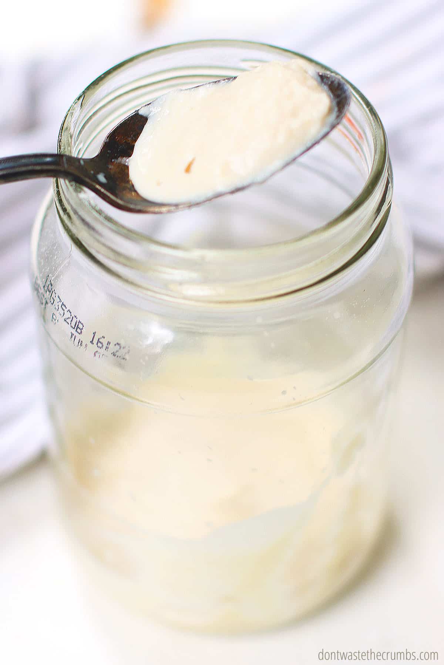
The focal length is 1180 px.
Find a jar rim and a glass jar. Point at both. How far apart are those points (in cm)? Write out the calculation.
Jar rim: at (219, 255), depth ≈ 25.6 cm
Glass jar: at (224, 364), depth ≈ 30.7 cm
Offset across the image ≈ 2.5 cm
Depth offset = 30.7 − 25.6 = 5.1 cm
Distance = √(offset across the image² + depth offset²) = √(2.5² + 5.1²) = 5.7 cm
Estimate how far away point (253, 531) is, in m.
0.31
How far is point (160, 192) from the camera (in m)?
0.28
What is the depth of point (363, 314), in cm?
29.2
